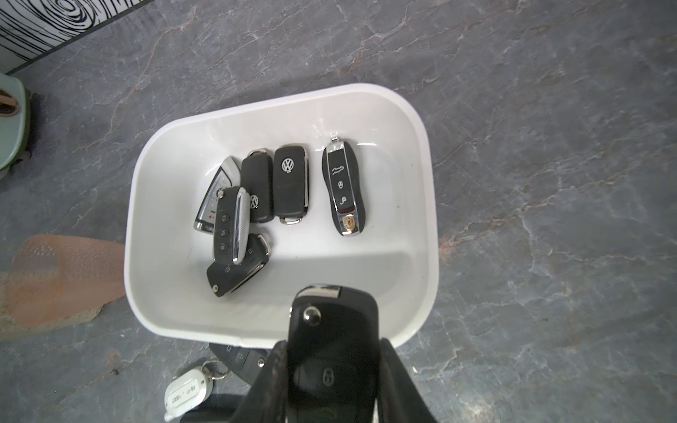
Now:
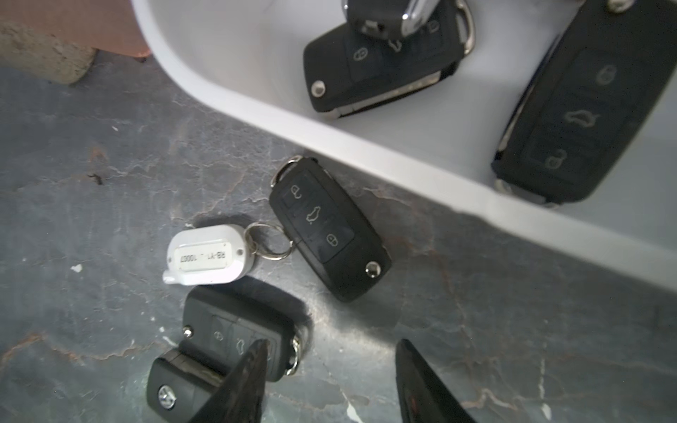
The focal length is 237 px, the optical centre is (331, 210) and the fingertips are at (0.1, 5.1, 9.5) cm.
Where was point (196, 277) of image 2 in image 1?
[182, 408]
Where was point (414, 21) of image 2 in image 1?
[238, 259]
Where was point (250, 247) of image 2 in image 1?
[207, 376]
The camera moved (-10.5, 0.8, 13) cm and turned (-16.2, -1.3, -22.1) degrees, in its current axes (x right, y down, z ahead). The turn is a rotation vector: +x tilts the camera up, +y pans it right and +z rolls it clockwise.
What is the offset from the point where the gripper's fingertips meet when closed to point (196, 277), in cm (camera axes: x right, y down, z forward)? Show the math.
Same point in image 1: (182, 408)
Lens distortion: small, but non-square pixels can throw off triangulation
Depth ≈ 13.3 cm
Right of the camera ≈ -7.6 cm
Down from the camera ≈ 3.5 cm
Offset = (right, down, depth) − fingertips = (-7.6, 3.5, 13.3) − (0.1, 5.1, 9.5) = (-7.7, -1.6, 3.8) cm
Between the fingers? no
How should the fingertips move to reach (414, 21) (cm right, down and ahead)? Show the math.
Same point in image 1: (238, 259)
Lens distortion: small
Without the rotation = (238, 259) rotated by (16.2, 1.3, 22.1) degrees = (245, 156)
Parallax in x = 245 − 414 = -169 px
Pixels from centre = 245 − 331 = -86 px
Depth = (focal length × move right − pixels from centre × move ahead) / parallax = (237 × (-10.5) − (-86) × 13) / (-169) = (-2488.5 − (-1118)) / (-169) = -1370.5 / (-169) = 8.1 cm
Right of the camera ≈ 2.8 cm
Down from the camera ≈ -6.1 cm
Offset = (right, down, depth) − fingertips = (2.8, -6.1, 8.1) − (0.1, 5.1, 9.5) = (2.7, -11.2, -1.4) cm
Between the fingers? no
